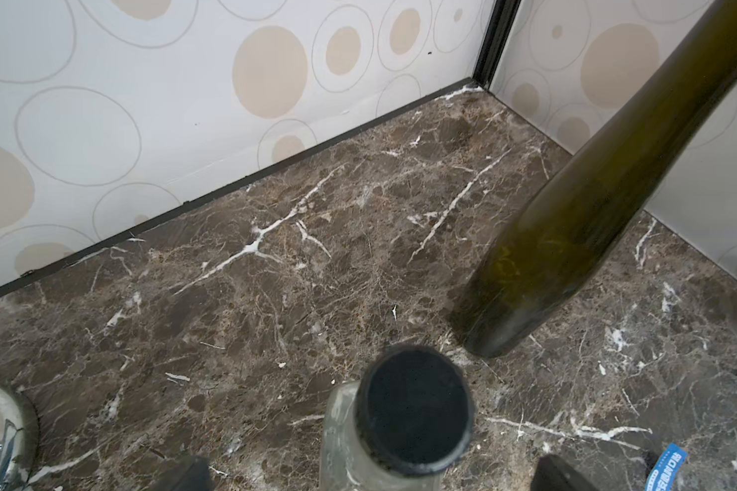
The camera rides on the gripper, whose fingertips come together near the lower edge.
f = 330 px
Query: Is the gripper going to be short of the blue label even after moving 30 centimetres in the direction it points?
Result: No
Query: Is the gap between the fingertips and the green bottle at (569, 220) smaller than 37 centimetres?
Result: Yes
Query: What move in the plane normal to the approach direction makes the tool tip face the blue label head-on in centimeters?
Result: 28.4 to the right; 21.3 down
